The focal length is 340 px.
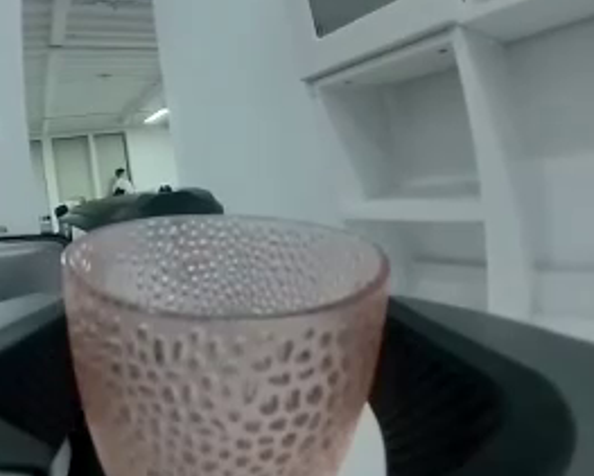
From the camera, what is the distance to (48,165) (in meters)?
3.746

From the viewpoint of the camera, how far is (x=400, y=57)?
18.04 inches

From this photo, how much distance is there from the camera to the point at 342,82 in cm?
56.7

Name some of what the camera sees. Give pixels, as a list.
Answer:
- pink dimpled glass cup (220, 377)

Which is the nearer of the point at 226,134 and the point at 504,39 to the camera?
the point at 504,39

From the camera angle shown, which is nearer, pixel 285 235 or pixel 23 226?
pixel 285 235

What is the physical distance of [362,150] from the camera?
0.664 m

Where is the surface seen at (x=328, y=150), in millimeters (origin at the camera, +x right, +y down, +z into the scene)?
(61, -156, 615)

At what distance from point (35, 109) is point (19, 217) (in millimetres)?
3107

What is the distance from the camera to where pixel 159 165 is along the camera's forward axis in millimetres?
4496

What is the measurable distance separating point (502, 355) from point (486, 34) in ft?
1.730

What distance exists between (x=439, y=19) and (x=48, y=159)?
16.067 feet

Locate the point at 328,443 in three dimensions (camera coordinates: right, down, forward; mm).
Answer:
(9, 49, 83)

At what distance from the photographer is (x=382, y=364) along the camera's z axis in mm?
96

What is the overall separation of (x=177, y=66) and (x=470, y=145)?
4.647 feet

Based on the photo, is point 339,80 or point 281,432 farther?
point 339,80

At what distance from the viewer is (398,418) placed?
0.302 feet

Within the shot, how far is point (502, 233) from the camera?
45.6cm
